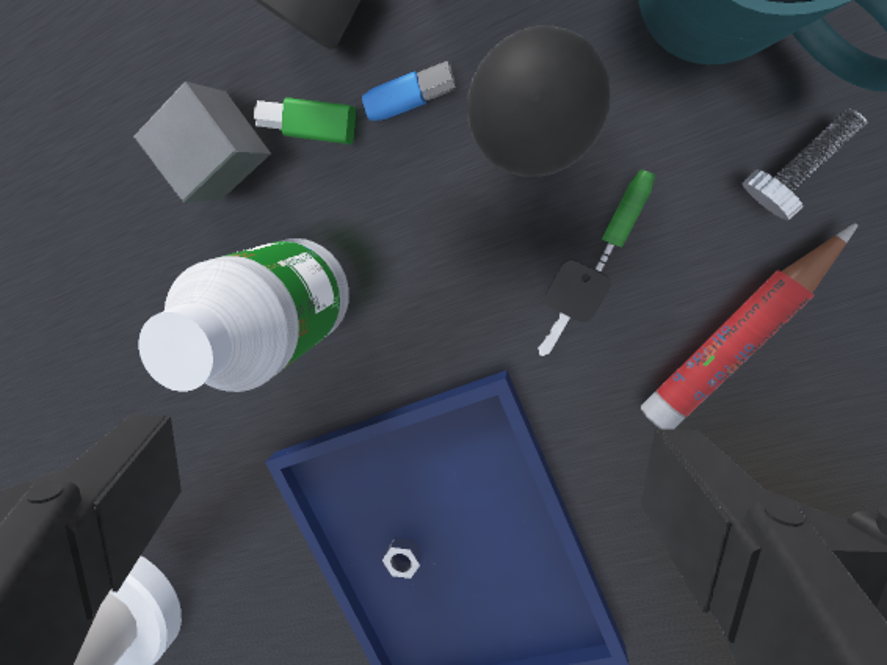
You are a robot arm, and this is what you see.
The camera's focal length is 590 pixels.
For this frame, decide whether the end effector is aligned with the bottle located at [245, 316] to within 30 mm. nope
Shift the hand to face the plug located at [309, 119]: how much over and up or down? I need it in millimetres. left: 50 mm, then up: 60 mm
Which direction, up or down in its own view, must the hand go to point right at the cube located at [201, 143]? up
